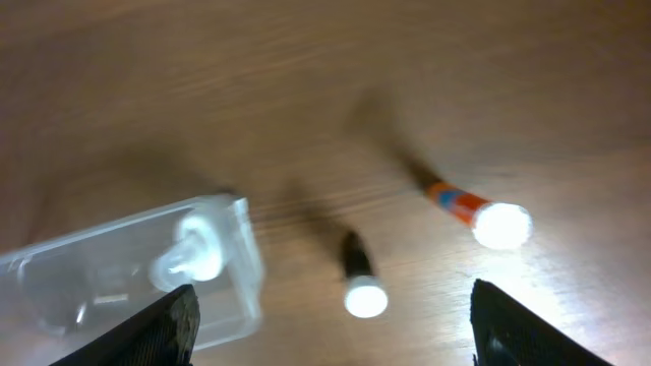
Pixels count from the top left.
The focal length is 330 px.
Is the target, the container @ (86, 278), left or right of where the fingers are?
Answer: left
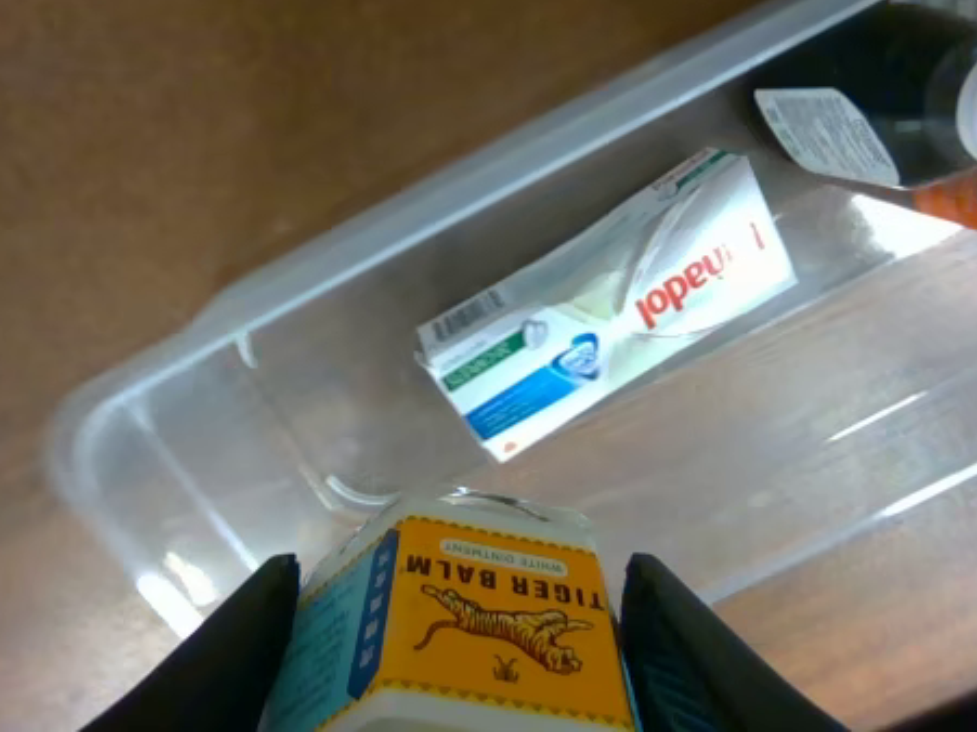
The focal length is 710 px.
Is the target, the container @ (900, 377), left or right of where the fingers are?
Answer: right
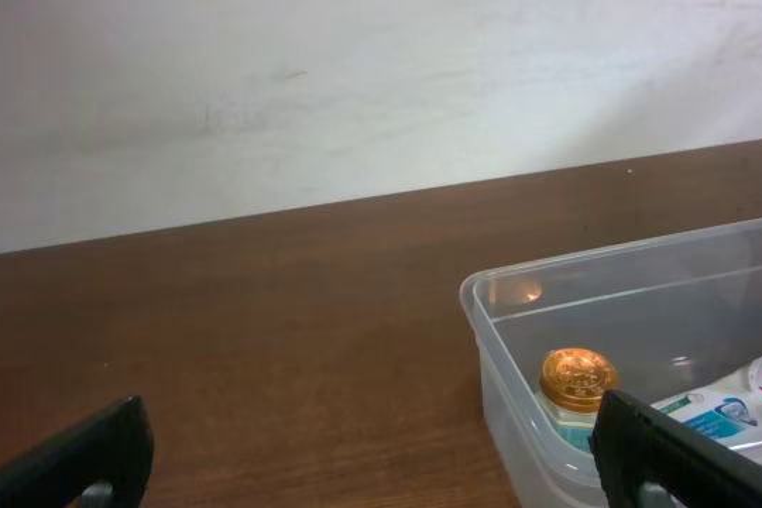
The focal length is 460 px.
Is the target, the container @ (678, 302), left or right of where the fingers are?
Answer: right
